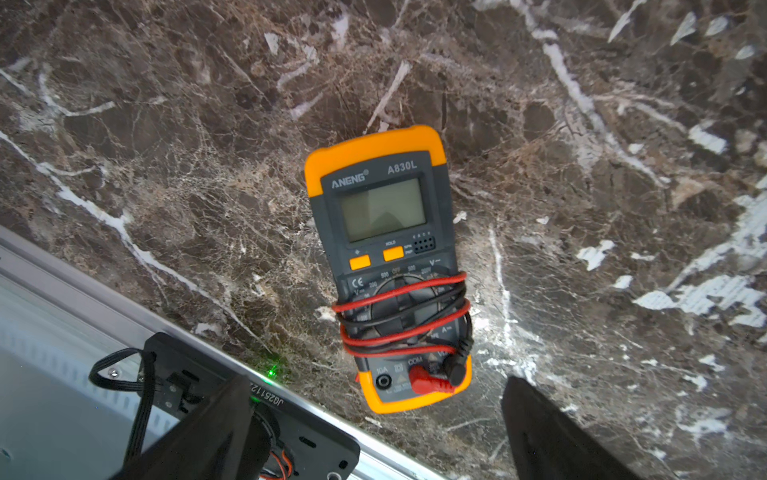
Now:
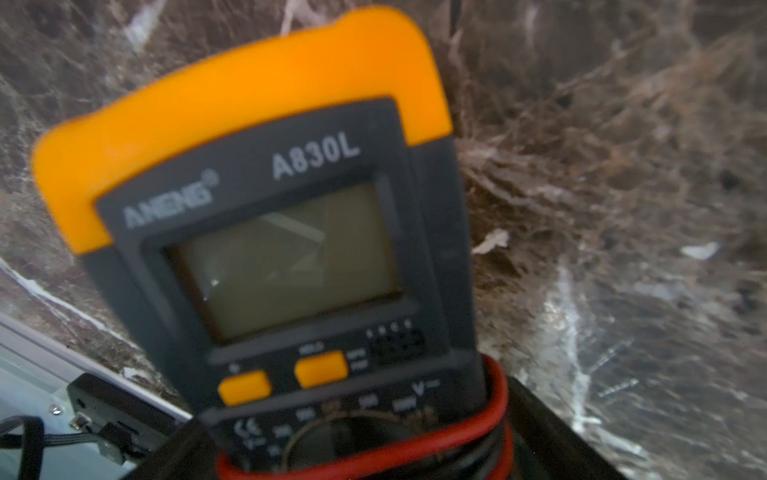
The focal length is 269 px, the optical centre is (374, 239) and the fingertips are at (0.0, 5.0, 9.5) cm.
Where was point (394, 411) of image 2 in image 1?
[421, 274]
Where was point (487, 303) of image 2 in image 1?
[458, 251]
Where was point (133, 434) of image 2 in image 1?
[193, 382]
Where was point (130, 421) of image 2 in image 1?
[195, 367]
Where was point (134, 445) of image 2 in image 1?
[189, 395]
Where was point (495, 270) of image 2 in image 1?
[461, 232]
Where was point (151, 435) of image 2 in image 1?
[211, 380]
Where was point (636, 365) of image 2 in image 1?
[529, 282]
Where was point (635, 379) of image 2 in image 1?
[529, 291]
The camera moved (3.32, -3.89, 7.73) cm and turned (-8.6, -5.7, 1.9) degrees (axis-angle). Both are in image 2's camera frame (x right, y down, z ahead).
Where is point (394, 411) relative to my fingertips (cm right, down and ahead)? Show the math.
Match in image 1: (421, 274)
Lens distortion: small
Without the rotation = (421, 274) rotated by (8.6, 5.7, -1.9) degrees = (449, 232)
Shift in y = 232 − 411 = -179 px
Pixels from centre = 232 − 239 = -7 px
Depth = (focal length × move down − pixels from centre × move ahead) / shift = (269 × (-3.89) − (-7) × 7.73) / (-179) = (-1046.41 − (-54.11)) / (-179) = -992.3 / (-179) = 5.5 cm
Right of the camera ≈ 0.4 cm
Down from the camera ≈ 3.3 cm
Offset = (right, down, depth) − fingertips = (0.4, 3.3, 5.5) − (0.0, 5.0, 9.5) = (0.4, -1.7, -4.0) cm
If I closed now, would that point be between the fingertips? no
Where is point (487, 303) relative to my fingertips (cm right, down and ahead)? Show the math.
Match in image 1: (458, 251)
Lens distortion: small
Without the rotation = (458, 251) rotated by (8.6, 5.7, -1.9) degrees = (489, 207)
Shift in y = 207 − 303 = -96 px
Pixels from centre = 207 − 239 = -32 px
Depth = (focal length × move down − pixels from centre × move ahead) / shift = (269 × (-3.89) − (-32) × 7.73) / (-96) = (-1046.41 − (-247.36)) / (-96) = -799.05 / (-96) = 8.3 cm
Right of the camera = (x − centre x) × depth / focal length = (487 − 374) × 8.3 / 269 = 3.5 cm
Down from the camera = (y − centre y) × depth / focal length = (303 − 239) × 8.3 / 269 = 2.0 cm
Offset = (right, down, depth) − fingertips = (3.5, 2.0, 8.3) − (0.0, 5.0, 9.5) = (3.5, -3.0, -1.2) cm
If I closed now, would that point be between the fingertips? no
